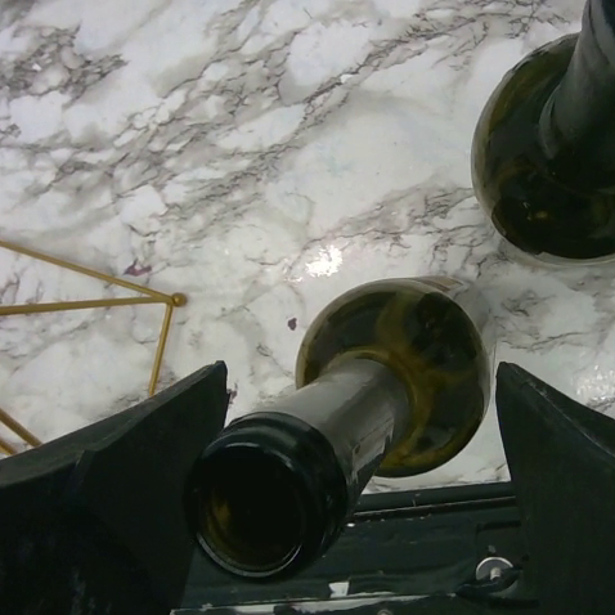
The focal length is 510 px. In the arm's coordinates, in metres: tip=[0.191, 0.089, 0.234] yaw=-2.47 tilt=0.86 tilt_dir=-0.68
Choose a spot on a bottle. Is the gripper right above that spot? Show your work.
Bottle: at (595, 138)
Going straight down, the gripper lands at: (359, 378)
Gap right in the image ≈ 0.062 m
Gap up in the image ≈ 0.058 m
Image right, in the arm's axes = (cos(yaw), sin(yaw)) = (cos(-2.47), sin(-2.47)) = (-0.783, -0.622)
Image up, in the arm's axes = (-sin(yaw), cos(yaw)) = (0.622, -0.783)
Move = gap right × image right + gap up × image up = 0.062 × (-0.783, -0.622) + 0.058 × (0.622, -0.783) = (-0.012, -0.084) m
Target = tip + move = (0.191, 0.089) + (-0.012, -0.084) = (0.179, 0.005) m
Length of the move = √((-0.012)² + (-0.084)²) = 0.085 m
Lined up (within 0.02 m)? 0.085 ≥ 0.02, so no
